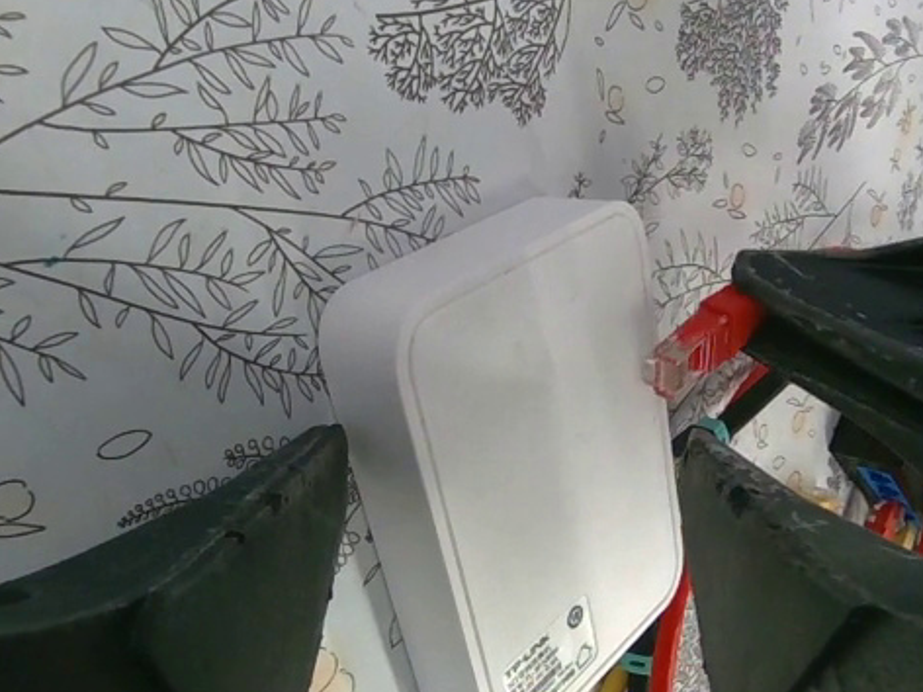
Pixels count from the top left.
The forward distance from the fingertips along the gripper's pointing direction to the small white box at x=485, y=341 is 11mm.
Relative to the camera, the label at x=562, y=653 sits at a depth of 175mm.
Relative to the end effector, the label at x=562, y=653 falls on the right.
The side-to-side move that centers the gripper on the small white box at x=485, y=341 is 3mm to the left.
